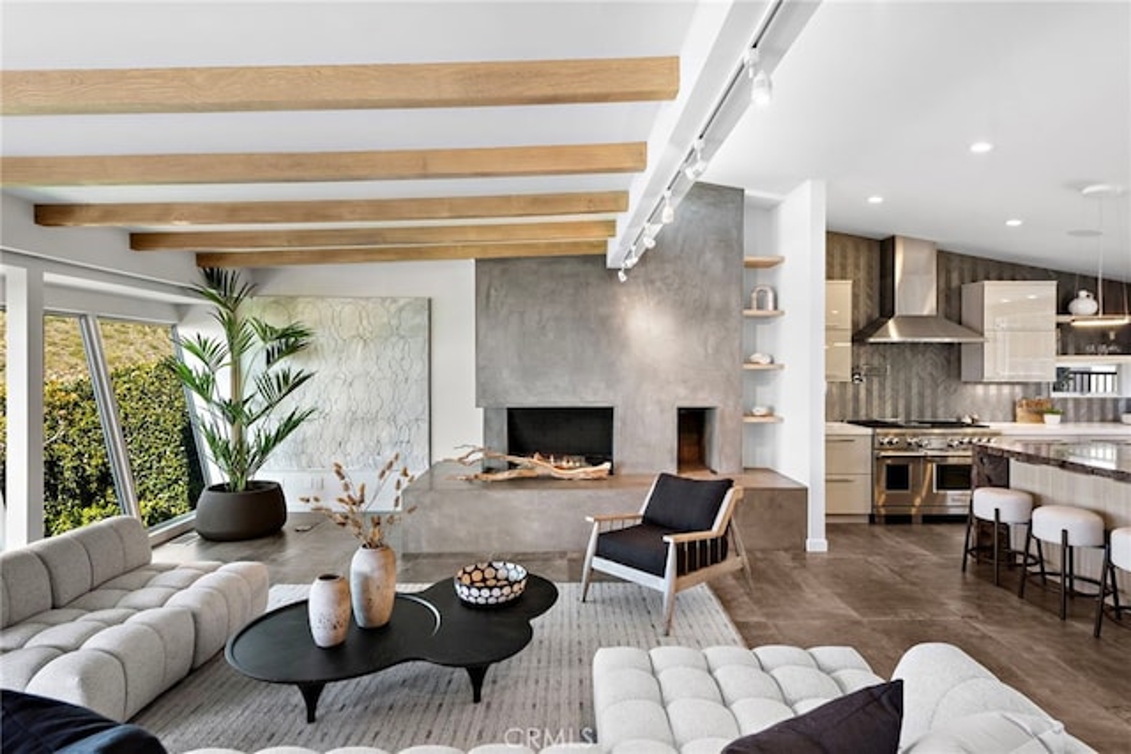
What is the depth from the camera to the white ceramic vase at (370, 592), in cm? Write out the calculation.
Edge pixels: (372, 547), (372, 628)
Actual size across the view ≈ 36.1 cm
Size in pixels = 628 - 547 = 81 px
Focal length ≈ 630 px
Depth = focal length * actual size / size in pixels = 630 * 36.1 / 81 = 280.8 cm
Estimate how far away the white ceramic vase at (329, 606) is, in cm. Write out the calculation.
Edge pixels: (328, 573), (328, 648)
Actual size across the view ≈ 31.1 cm
Size in pixels = 648 - 573 = 75 px
Depth = focal length * actual size / size in pixels = 630 * 31.1 / 75 = 261.2 cm
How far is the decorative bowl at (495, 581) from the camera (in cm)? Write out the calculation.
Edge pixels: (453, 584), (526, 584)
Actual size across the view ≈ 35.2 cm
Size in pixels = 526 - 453 = 73 px
Depth = focal length * actual size / size in pixels = 630 * 35.2 / 73 = 303.8 cm
